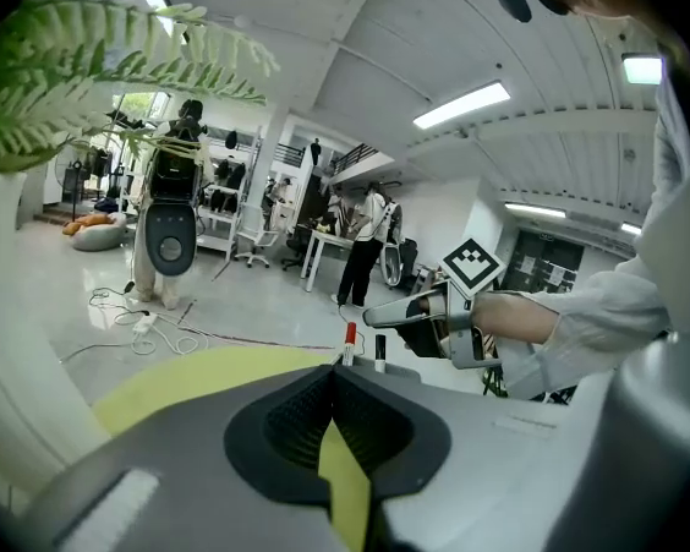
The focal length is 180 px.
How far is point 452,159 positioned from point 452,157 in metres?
0.084

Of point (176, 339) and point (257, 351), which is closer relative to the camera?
point (257, 351)

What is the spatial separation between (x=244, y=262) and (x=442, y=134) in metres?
3.674

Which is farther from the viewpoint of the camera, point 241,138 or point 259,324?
point 241,138

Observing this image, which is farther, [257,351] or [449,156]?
[449,156]

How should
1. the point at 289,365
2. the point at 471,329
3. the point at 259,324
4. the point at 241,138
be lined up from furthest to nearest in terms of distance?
the point at 241,138 > the point at 259,324 > the point at 289,365 > the point at 471,329

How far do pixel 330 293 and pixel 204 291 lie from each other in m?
1.562

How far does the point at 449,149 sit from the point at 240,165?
3277 millimetres

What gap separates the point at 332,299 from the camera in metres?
2.346

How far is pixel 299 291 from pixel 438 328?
2143mm

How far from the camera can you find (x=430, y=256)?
12.675 ft

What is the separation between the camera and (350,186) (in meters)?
5.727

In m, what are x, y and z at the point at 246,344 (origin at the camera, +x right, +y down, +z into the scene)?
(-0.654, 0.460, 1.091)

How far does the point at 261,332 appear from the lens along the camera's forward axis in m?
1.279

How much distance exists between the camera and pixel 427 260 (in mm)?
3907

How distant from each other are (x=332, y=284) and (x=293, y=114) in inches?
118.14

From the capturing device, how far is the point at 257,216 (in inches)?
90.84

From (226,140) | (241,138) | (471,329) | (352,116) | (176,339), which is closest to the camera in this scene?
(471,329)

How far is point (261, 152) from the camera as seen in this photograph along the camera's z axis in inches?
97.22

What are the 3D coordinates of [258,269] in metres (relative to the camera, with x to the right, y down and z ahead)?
(-1.217, -0.092, 2.452)

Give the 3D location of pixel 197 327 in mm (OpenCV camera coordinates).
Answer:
(-1011, 354, 1026)

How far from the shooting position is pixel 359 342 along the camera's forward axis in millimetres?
1604

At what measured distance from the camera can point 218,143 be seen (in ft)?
7.191
